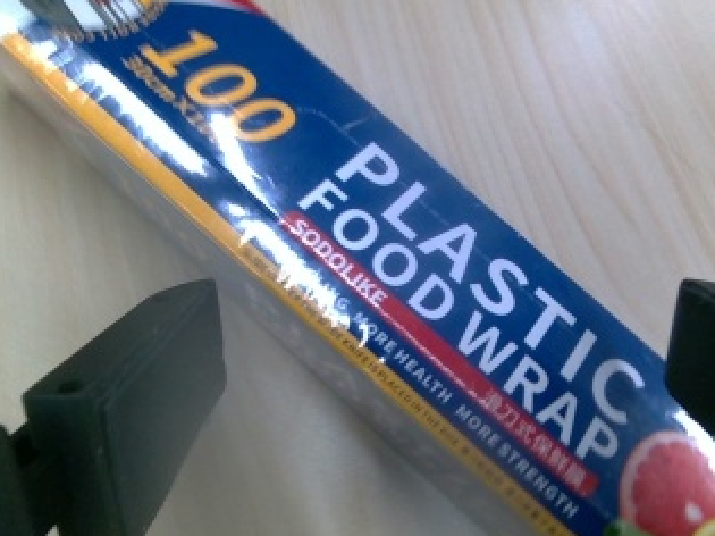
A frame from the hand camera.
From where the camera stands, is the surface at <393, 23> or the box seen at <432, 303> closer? The box seen at <432, 303>.
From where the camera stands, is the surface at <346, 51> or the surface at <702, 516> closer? The surface at <702, 516>.
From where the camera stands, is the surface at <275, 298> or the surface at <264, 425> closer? The surface at <275, 298>.
